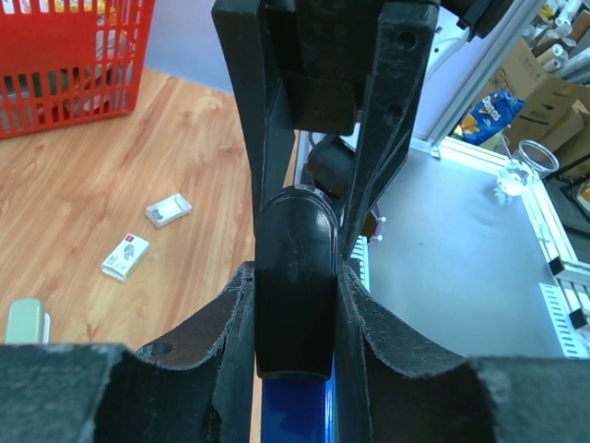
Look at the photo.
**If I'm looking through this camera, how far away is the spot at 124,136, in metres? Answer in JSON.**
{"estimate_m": 0.627}

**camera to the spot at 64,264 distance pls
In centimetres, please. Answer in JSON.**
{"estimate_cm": 47.3}

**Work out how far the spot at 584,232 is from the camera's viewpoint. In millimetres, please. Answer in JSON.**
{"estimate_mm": 2365}

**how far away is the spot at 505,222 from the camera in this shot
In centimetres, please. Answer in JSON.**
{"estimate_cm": 78.7}

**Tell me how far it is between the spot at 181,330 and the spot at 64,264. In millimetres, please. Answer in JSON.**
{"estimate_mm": 461}

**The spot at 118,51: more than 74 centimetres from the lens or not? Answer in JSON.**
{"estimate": false}

